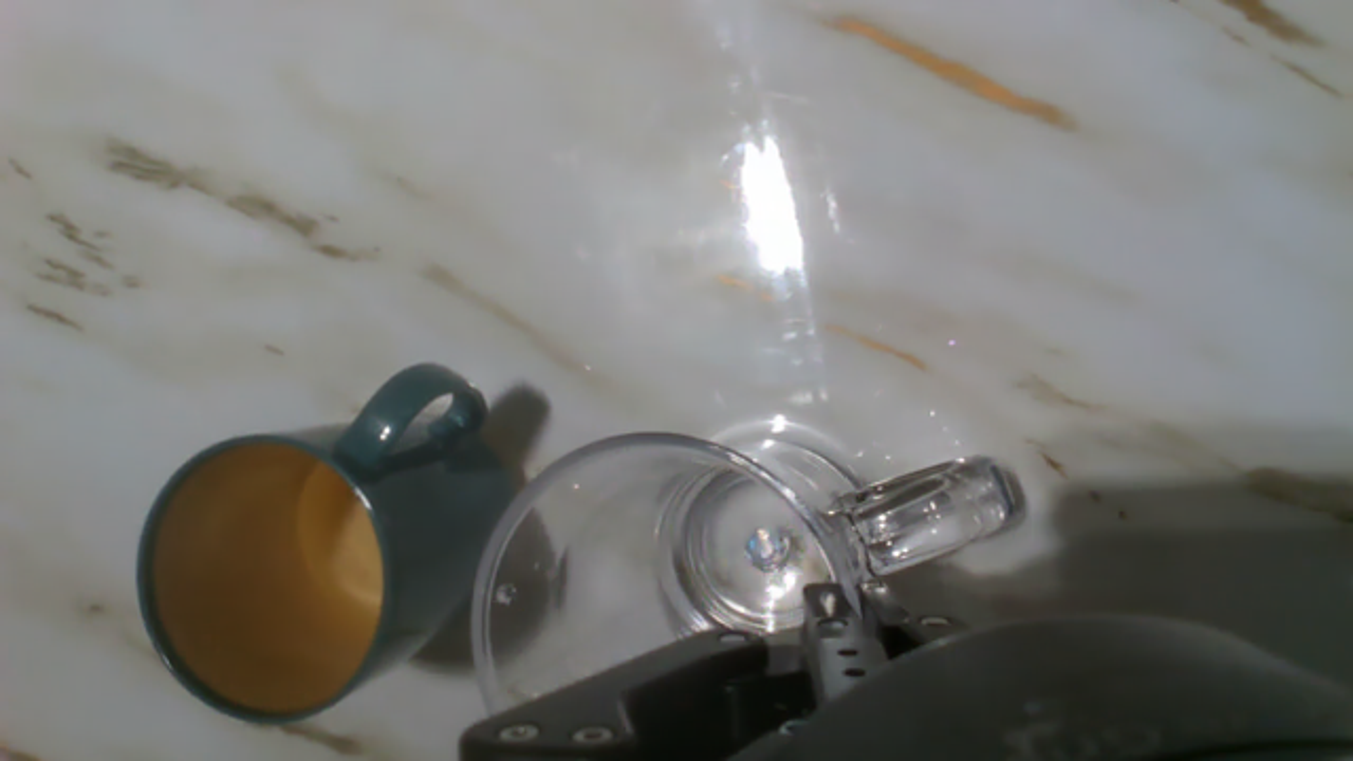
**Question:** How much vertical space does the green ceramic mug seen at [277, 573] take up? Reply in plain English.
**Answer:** Its top is 10.6 centimetres up.

